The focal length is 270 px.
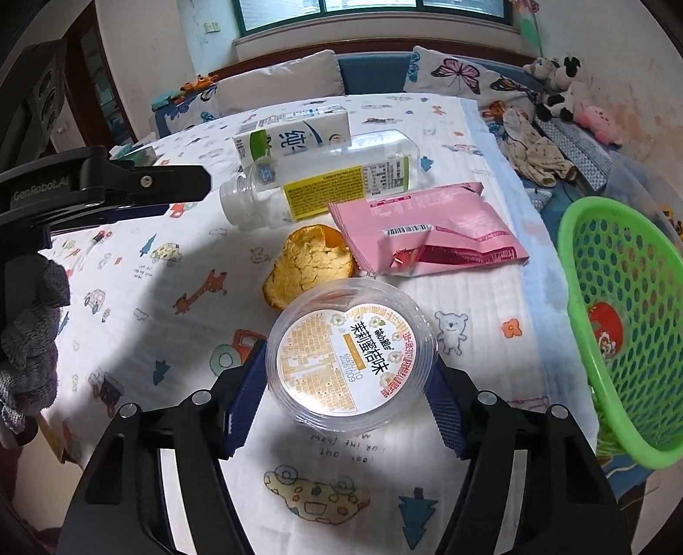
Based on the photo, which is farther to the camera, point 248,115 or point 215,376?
point 248,115

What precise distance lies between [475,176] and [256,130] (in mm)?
210

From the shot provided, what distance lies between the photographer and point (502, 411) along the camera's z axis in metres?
0.064

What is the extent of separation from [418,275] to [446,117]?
32.7cm

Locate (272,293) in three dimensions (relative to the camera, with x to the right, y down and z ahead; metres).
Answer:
(-0.039, 0.009, 0.149)

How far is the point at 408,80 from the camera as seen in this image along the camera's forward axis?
889mm

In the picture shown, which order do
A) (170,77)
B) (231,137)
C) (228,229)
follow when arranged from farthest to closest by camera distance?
1. (170,77)
2. (231,137)
3. (228,229)

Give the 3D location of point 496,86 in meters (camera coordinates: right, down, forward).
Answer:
(0.639, -0.791, 0.767)

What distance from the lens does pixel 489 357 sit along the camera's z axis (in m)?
0.123

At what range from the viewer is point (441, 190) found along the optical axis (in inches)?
6.96

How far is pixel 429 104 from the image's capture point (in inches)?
15.50

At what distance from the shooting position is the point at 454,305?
14.7cm

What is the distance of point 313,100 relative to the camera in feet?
1.587

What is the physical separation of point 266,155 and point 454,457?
0.863 ft

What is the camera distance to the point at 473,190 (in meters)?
0.178

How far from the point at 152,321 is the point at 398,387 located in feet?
0.600

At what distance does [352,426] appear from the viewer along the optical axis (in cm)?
9.1

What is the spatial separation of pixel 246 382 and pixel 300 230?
0.100 metres

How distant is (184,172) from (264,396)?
0.119 metres

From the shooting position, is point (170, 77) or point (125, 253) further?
point (170, 77)

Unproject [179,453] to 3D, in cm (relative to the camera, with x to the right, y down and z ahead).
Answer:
(-4.1, 4.5, 4.8)

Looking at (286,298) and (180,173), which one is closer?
(180,173)

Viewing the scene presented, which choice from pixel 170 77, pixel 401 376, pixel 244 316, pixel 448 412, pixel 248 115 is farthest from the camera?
pixel 170 77
